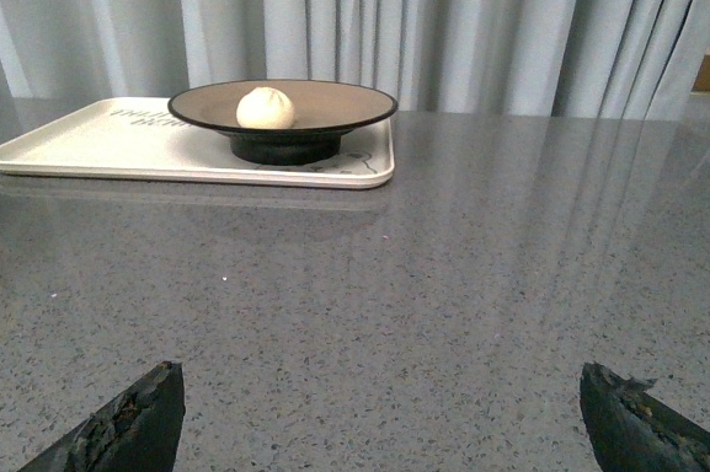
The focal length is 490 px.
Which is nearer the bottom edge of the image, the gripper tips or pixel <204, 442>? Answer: pixel <204, 442>
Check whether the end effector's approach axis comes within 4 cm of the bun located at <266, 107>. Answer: nope
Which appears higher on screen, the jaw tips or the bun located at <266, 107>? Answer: the bun located at <266, 107>
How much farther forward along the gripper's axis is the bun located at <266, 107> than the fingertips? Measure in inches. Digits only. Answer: 15.6
